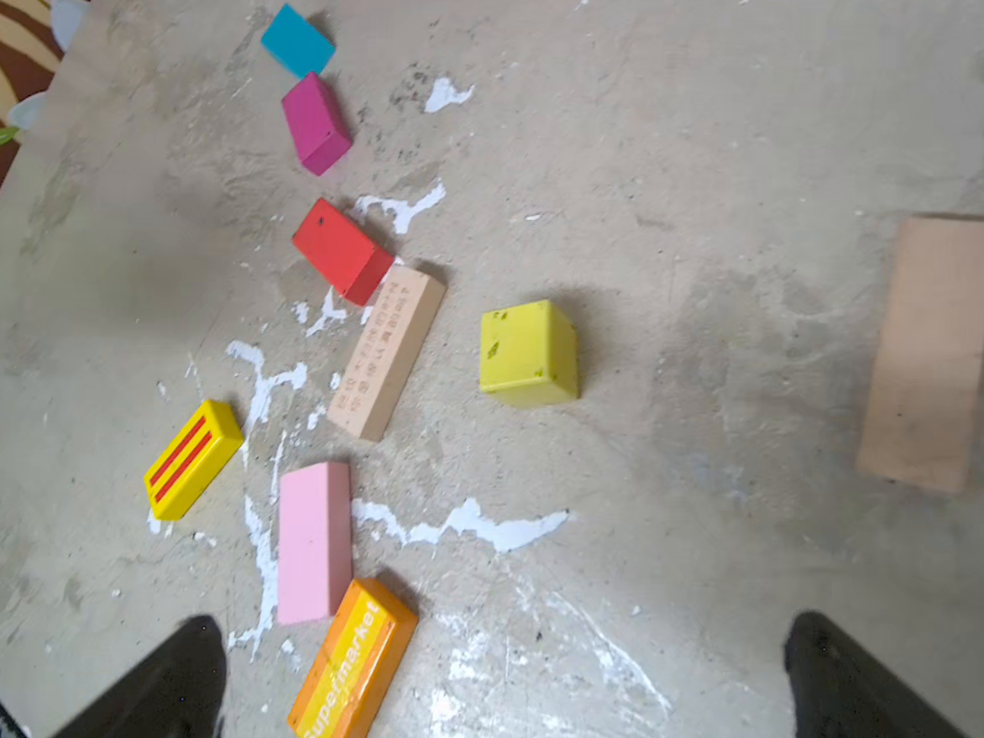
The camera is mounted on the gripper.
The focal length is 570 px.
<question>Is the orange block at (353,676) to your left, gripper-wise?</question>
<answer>Yes</answer>
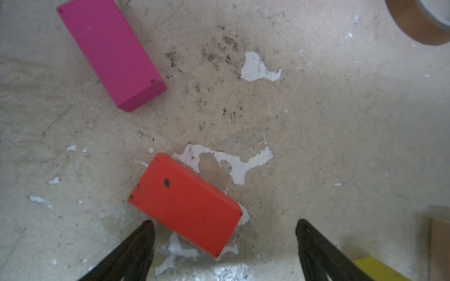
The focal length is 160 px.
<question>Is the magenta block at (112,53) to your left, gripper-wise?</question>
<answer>Yes</answer>
